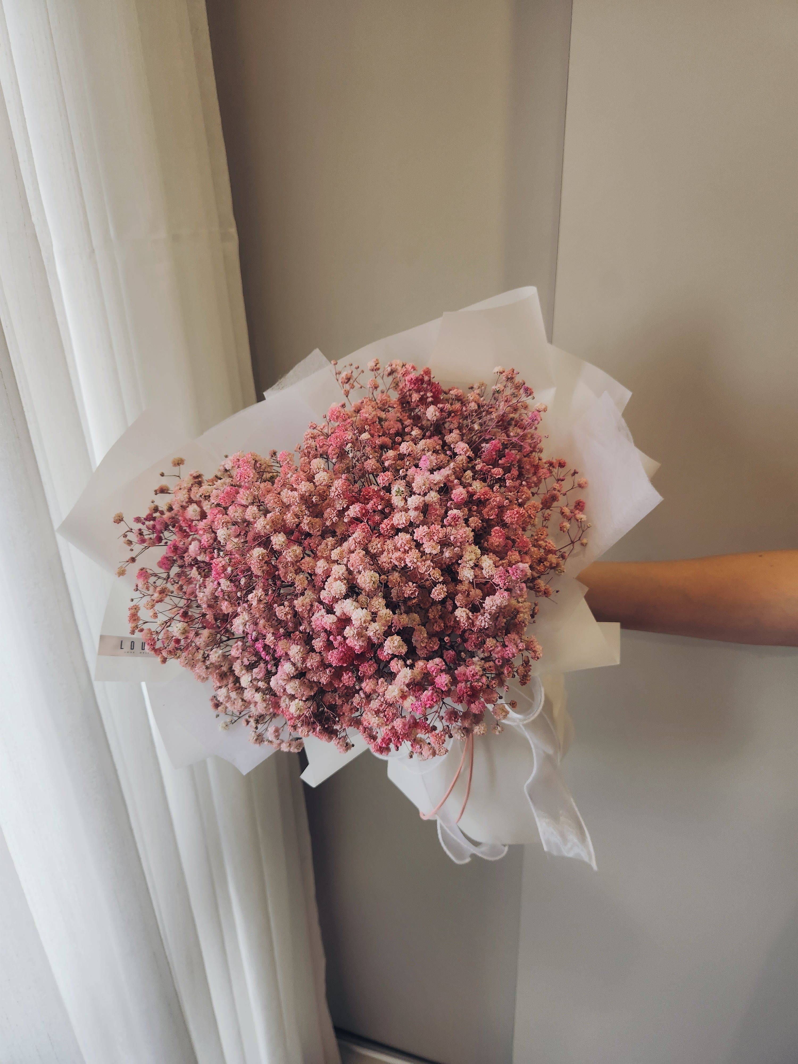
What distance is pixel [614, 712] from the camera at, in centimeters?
79.8
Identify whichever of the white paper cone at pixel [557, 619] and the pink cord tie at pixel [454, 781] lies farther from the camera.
pink cord tie
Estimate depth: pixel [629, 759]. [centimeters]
81.4
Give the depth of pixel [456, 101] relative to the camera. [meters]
0.679
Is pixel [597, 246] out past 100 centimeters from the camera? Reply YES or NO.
NO
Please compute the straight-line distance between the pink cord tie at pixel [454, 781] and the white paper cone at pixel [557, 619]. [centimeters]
17.6
